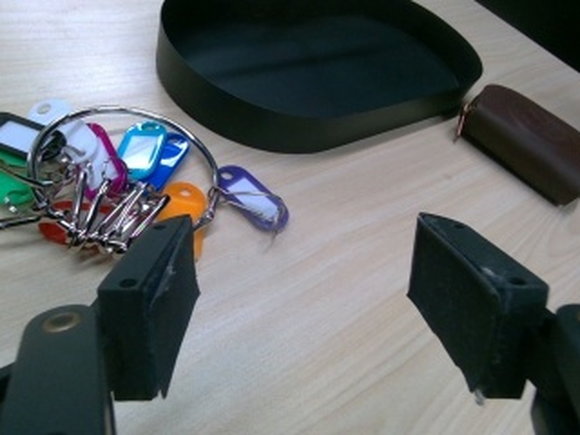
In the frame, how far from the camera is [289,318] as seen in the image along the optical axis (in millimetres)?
175

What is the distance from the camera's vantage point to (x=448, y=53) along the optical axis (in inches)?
15.30

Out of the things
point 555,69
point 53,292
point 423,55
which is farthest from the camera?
point 555,69

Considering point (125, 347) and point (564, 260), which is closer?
point (125, 347)

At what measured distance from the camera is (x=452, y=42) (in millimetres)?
385

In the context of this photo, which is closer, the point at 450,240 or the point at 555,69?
the point at 450,240

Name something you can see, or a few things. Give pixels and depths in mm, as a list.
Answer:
- black oval tray [245,113]: 215 mm
- brown leather pouch [530,140]: 297 mm

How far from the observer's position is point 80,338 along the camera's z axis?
2.36 inches

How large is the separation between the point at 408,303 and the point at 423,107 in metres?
0.163

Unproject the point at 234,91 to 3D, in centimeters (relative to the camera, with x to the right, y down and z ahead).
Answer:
(-3.7, -8.4, 26.0)

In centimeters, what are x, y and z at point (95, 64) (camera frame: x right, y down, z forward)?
(-11.9, -9.3, 23.2)

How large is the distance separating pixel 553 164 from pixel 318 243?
20.1 centimetres

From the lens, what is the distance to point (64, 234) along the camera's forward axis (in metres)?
0.155

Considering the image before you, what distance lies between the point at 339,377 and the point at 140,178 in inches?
5.03

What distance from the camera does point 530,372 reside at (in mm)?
71

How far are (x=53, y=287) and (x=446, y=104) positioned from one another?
30.6 centimetres

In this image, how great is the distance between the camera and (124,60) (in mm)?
244

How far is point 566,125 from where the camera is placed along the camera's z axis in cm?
33.2
